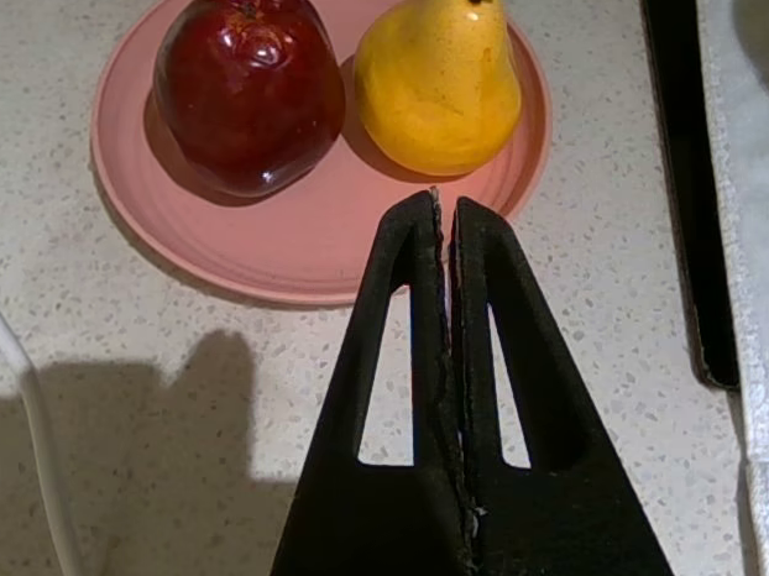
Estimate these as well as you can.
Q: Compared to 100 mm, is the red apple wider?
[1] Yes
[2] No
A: 2
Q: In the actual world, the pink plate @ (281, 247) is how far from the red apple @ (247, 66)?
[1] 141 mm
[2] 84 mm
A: 2
